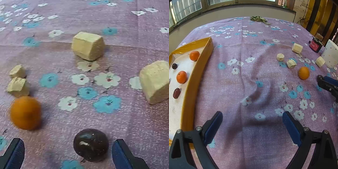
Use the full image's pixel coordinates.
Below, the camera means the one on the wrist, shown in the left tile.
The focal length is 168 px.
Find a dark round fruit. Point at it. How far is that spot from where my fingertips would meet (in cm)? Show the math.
Where the fingertips would meet: pixel (67, 143), depth ≈ 12.9 cm
Dark round fruit: pixel (90, 145), depth ≈ 12.1 cm
Forward = object depth − fingertip depth = 12.1 − 12.9 = -0.8 cm
Right of the fingertips ≈ 1.8 cm
Down from the fingertips ≈ -0.1 cm
Distance = √(forward² + right² + down²) = √((-0.8)² + 1.8² + (-0.1)²) = 2.0 cm
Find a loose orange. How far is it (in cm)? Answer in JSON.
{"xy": [25, 112], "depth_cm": 14.8}
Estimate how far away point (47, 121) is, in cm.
16.7
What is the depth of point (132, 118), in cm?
14.5
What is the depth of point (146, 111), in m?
0.145
